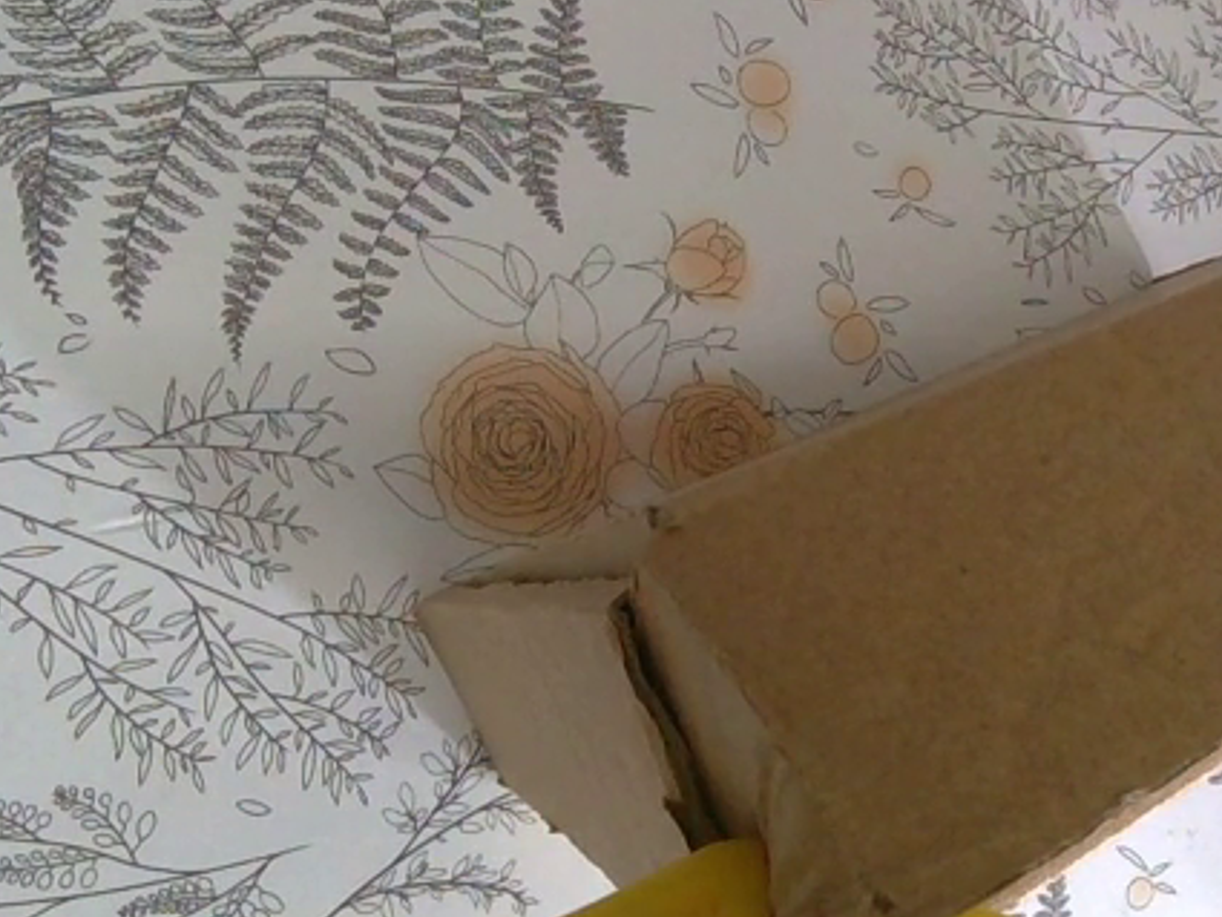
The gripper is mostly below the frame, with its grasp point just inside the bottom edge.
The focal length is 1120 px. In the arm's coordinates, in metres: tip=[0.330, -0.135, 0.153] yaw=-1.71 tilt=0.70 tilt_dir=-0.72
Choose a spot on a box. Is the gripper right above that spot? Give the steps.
Box: pixel (927, 648)
Spot straight below the gripper: (592, 800)
Offset right in the image ≈ 0.003 m
Offset up in the image ≈ 0.022 m
Image right, in the arm's axes = (cos(yaw), sin(yaw)) = (cos(-1.71), sin(-1.71)) = (-0.139, -0.990)
Image up, in the arm's axes = (-sin(yaw), cos(yaw)) = (0.990, -0.139)
Move = offset right × image right + offset up × image up = 0.003 × (-0.139, -0.990) + 0.022 × (0.990, -0.139) = (0.021, -0.006) m
New position = tip + move = (0.330, -0.135) + (0.021, -0.006) = (0.351, -0.141) m
Distance to move = √(0.021² + (-0.006)²) = 0.022 m
Lined up (within 0.02 m)? 0.022 ≥ 0.02, so no
